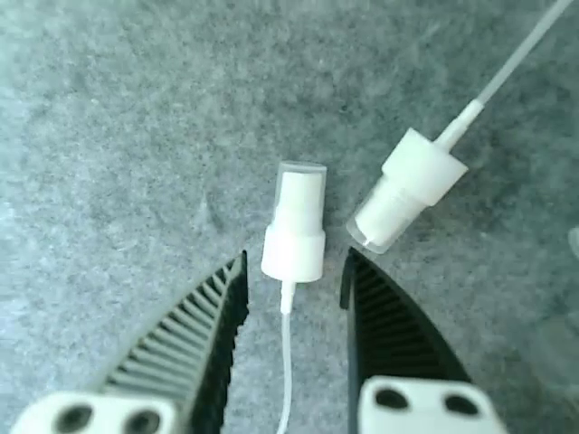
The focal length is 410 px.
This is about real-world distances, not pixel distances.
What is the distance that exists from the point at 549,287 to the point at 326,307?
8.3 cm

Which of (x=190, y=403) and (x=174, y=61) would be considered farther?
(x=174, y=61)

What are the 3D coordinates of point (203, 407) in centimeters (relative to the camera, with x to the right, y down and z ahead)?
(-1.7, 3.7, 8.1)

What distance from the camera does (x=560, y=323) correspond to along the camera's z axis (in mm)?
153

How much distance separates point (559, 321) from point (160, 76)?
6.75 inches

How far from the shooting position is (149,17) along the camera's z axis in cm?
13.9

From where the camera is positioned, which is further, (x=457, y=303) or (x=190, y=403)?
(x=457, y=303)

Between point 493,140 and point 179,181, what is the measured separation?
0.112 m

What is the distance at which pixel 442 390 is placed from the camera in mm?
77

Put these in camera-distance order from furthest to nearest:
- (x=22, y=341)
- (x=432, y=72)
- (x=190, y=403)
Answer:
(x=22, y=341) > (x=432, y=72) > (x=190, y=403)

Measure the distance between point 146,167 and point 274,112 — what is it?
5.3 cm

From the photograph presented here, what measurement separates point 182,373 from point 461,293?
113 mm

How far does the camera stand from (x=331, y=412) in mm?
180

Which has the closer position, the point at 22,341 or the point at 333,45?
the point at 333,45

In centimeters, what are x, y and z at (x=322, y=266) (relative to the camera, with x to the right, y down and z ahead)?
(1.3, 1.8, 15.9)

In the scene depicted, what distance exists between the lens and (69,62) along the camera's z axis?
0.479 ft

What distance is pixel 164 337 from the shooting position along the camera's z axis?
0.095m

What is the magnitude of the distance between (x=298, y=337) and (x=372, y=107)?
9.6cm

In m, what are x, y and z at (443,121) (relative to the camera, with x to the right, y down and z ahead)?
(0.052, -0.033, 0.138)

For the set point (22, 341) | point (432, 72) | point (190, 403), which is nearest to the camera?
point (190, 403)

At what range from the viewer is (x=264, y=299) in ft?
0.547

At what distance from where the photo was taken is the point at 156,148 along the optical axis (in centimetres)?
15.2

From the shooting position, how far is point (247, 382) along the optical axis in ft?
0.593
